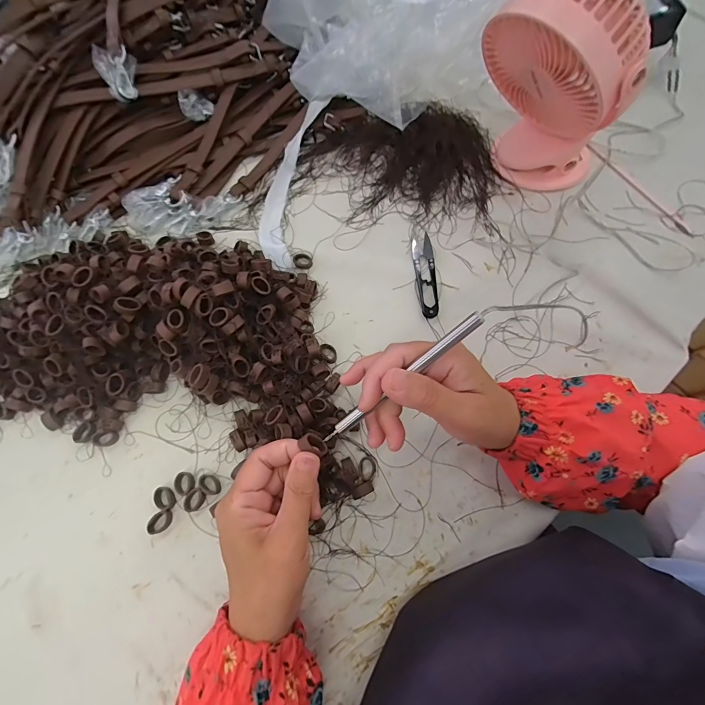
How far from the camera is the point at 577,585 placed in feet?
0.717

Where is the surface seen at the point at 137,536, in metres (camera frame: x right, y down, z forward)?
(-0.193, 0.165, 0.323)

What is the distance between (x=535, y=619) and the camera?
0.214m

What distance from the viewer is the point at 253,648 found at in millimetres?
220

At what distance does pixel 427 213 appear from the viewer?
0.426 m

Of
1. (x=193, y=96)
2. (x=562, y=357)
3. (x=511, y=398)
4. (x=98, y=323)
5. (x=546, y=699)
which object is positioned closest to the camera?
(x=546, y=699)

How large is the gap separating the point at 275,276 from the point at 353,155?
0.662 feet

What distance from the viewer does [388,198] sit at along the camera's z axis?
43.4cm

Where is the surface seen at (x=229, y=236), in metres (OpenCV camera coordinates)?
(-0.143, -0.134, 0.418)

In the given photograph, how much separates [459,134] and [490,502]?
413mm

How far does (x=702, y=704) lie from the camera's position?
15.2cm

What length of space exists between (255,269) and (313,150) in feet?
0.656

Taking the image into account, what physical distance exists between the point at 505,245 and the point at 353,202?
0.603 ft

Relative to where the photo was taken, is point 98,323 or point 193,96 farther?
point 193,96

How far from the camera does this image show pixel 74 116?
40.6 cm

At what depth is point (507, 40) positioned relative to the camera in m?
0.322

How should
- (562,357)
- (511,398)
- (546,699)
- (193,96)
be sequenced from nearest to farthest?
(546,699)
(511,398)
(562,357)
(193,96)

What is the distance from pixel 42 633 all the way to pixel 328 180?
20.37 inches

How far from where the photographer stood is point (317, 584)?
0.307 metres

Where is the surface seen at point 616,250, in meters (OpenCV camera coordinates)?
(0.292, -0.113, 0.399)

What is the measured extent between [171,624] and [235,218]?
1.343 feet

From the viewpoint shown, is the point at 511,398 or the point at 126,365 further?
the point at 126,365

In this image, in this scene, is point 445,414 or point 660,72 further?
point 660,72
